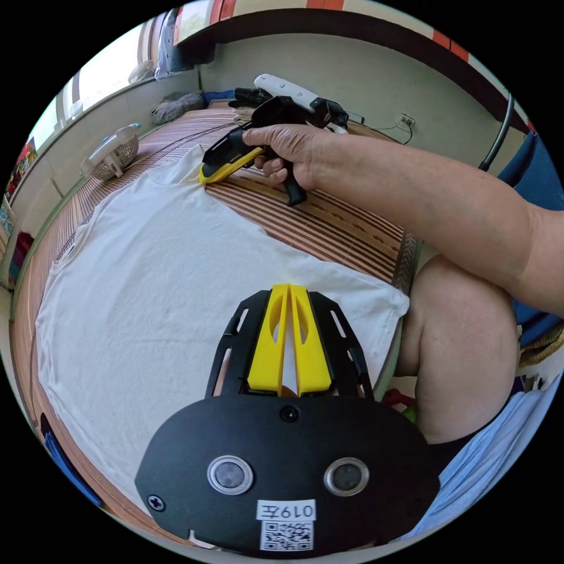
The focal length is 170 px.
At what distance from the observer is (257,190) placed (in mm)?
327

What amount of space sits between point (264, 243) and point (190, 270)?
0.134 meters

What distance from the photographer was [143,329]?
205mm

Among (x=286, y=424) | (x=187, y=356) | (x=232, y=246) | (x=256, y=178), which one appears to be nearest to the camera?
(x=286, y=424)

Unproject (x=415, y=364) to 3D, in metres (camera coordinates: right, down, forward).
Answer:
(0.265, 0.156, 0.251)

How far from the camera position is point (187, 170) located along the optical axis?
0.332 m

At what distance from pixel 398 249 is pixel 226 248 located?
0.348m

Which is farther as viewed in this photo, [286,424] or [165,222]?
[165,222]

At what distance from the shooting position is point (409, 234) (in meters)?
0.322

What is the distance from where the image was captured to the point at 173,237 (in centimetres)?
26.5

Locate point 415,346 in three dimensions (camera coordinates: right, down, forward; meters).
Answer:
(0.251, 0.115, 0.247)

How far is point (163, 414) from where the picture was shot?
0.166 metres

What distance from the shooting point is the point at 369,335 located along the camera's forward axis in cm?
23.3

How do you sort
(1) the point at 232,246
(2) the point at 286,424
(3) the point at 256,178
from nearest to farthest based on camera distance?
1. (2) the point at 286,424
2. (1) the point at 232,246
3. (3) the point at 256,178

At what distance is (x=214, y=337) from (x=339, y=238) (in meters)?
0.274

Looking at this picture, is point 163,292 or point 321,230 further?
point 321,230

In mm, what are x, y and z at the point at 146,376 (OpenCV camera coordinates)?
(-216, 140, 182)

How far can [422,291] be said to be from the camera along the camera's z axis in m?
0.248

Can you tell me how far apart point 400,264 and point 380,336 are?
0.537 feet

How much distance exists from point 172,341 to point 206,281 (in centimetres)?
10.8

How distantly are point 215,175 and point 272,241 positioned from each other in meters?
0.211

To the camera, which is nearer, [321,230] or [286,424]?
[286,424]

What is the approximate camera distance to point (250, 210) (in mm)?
305
